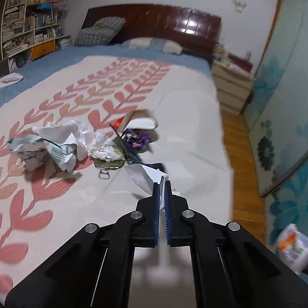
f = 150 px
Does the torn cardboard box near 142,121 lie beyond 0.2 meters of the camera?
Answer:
Yep.
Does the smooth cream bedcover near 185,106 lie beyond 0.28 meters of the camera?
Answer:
Yep.
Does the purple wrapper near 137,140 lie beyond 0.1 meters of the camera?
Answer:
Yep.
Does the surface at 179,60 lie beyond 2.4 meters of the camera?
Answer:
Nope.
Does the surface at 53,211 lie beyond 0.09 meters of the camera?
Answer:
Yep.
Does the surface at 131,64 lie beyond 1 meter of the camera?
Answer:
Nope.
